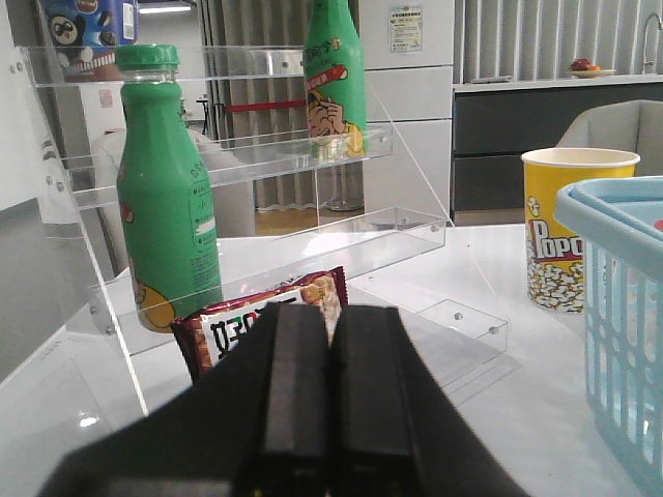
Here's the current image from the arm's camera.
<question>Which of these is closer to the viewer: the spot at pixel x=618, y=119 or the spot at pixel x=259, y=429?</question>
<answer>Checking the spot at pixel x=618, y=119 against the spot at pixel x=259, y=429, the one with less depth is the spot at pixel x=259, y=429.</answer>
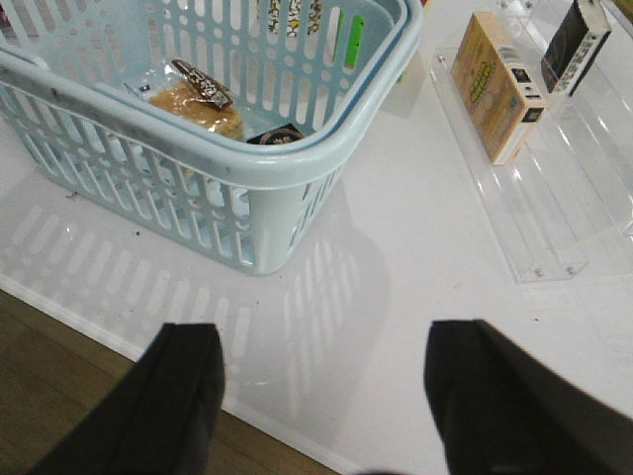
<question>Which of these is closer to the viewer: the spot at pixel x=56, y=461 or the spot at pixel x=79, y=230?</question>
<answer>Checking the spot at pixel x=56, y=461 against the spot at pixel x=79, y=230, the one with less depth is the spot at pixel x=56, y=461.</answer>
